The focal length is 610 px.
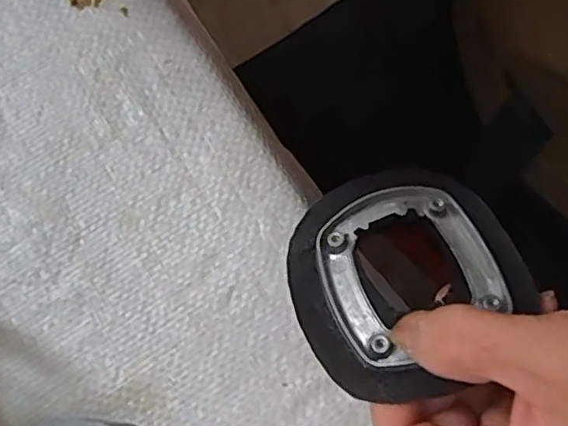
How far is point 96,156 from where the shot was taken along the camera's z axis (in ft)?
0.90

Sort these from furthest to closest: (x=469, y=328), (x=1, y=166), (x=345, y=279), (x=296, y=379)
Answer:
1. (x=1, y=166)
2. (x=296, y=379)
3. (x=345, y=279)
4. (x=469, y=328)

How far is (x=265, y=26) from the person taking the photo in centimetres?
106.1

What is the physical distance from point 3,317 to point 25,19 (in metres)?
0.14

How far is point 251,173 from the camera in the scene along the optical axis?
0.27m

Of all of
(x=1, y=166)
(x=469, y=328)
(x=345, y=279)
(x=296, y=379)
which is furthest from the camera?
(x=1, y=166)

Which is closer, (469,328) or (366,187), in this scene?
(469,328)

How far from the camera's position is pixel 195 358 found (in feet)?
0.82

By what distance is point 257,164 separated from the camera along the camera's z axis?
26.9 centimetres

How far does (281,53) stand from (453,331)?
290 mm

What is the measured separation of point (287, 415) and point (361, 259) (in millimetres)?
77

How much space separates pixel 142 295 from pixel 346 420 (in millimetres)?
98

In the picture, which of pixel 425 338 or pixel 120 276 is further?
pixel 120 276

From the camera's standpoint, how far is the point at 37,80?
28.1cm

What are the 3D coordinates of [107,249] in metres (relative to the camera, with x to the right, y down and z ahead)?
(-0.075, 0.015, 0.262)

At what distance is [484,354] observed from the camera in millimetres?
165

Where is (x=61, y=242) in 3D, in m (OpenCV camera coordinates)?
(-0.094, 0.013, 0.263)

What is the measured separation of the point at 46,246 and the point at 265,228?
9.2cm

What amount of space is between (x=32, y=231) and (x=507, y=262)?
0.19m

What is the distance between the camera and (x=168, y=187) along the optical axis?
10.53 inches

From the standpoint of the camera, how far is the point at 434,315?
0.18m

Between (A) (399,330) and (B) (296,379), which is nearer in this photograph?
(A) (399,330)

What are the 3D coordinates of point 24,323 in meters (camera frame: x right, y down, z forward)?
(-0.107, 0.046, 0.257)
